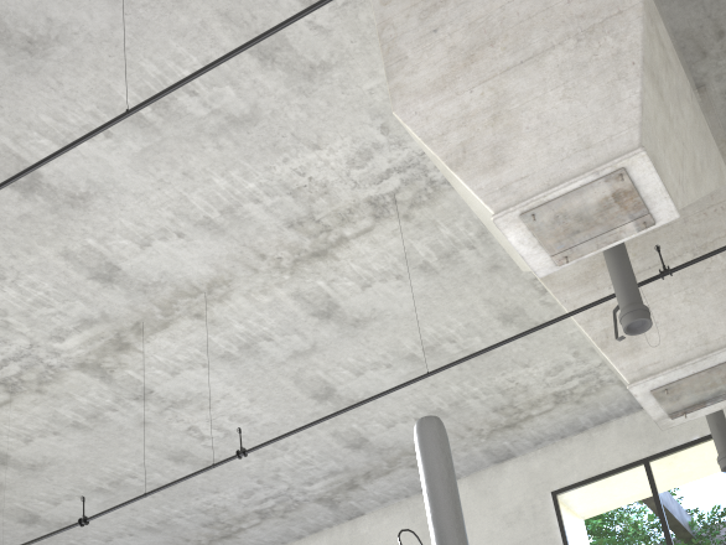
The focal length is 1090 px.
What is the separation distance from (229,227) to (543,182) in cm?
487

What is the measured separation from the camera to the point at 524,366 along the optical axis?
1403 centimetres

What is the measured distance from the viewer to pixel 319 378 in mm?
13636

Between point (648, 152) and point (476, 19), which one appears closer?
point (648, 152)

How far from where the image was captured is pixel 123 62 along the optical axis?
942 centimetres

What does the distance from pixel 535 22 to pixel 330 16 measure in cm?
216

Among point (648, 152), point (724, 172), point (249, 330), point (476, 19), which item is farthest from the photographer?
point (249, 330)

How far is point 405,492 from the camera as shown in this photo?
652 inches

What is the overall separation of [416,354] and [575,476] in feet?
11.9

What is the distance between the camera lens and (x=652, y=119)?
23.1 feet

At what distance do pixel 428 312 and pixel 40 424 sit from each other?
5.03 m

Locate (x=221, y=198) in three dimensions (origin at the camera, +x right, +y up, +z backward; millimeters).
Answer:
(-1358, 692, -10838)

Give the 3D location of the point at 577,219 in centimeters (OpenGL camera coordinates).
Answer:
(141, 34, -712)

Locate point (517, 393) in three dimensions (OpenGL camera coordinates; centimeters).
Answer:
(209, -163, -1457)

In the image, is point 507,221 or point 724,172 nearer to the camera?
point 507,221

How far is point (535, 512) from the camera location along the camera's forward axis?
15.5 meters

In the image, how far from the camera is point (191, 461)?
14917 mm

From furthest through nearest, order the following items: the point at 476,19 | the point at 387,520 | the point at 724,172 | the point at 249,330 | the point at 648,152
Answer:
1. the point at 387,520
2. the point at 249,330
3. the point at 724,172
4. the point at 476,19
5. the point at 648,152

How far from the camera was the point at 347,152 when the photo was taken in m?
10.5

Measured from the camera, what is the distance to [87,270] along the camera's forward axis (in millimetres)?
11460

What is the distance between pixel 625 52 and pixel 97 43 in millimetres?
4359

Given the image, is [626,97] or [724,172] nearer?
[626,97]

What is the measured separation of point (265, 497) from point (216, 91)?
7.98m
